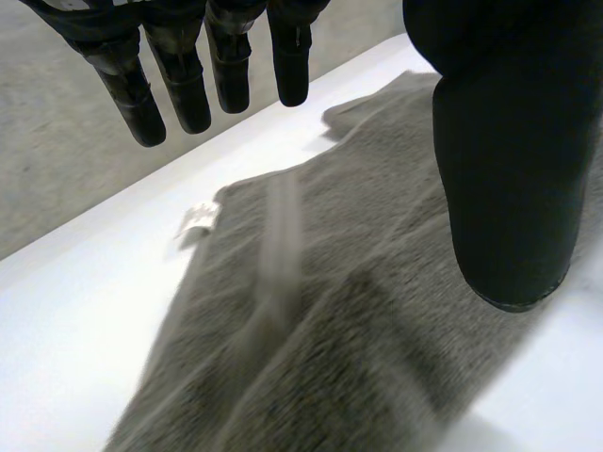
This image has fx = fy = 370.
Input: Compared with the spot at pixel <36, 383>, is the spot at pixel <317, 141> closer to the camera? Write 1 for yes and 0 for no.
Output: 0
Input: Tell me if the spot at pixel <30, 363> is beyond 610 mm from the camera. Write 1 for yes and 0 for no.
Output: 0
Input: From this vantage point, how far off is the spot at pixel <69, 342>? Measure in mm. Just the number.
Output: 355
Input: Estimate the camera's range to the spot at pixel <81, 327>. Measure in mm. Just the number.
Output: 370
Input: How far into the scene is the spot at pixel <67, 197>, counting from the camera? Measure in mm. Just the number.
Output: 606
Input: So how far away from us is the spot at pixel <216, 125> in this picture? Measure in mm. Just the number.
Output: 727
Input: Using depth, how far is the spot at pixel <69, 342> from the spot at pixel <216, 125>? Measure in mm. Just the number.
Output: 490
